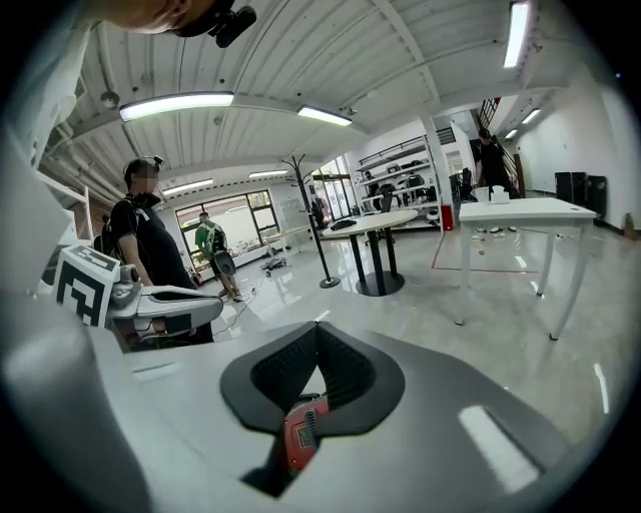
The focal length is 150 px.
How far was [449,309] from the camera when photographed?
2.999 ft

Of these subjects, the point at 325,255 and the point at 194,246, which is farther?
the point at 194,246

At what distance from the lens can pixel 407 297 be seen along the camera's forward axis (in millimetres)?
1252

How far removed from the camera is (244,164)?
313.5 centimetres

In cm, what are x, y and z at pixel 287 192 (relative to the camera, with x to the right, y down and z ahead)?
(-122.1, -226.2, 560.3)

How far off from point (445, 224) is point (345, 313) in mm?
2842

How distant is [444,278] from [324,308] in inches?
51.09

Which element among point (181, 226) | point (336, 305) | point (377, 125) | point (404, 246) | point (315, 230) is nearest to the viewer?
point (336, 305)

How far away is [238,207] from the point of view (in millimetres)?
4972

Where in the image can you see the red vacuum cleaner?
[299, 433]

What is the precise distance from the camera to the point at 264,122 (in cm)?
211.7

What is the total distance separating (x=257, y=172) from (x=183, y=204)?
268.0 cm

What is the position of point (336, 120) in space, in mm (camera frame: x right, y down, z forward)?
(285, -2222, 2098)

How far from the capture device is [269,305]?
188.2cm

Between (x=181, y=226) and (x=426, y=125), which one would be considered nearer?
(x=426, y=125)

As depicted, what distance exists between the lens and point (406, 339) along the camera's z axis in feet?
2.79

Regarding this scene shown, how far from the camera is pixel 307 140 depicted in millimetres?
3222

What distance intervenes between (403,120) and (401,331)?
4157 mm
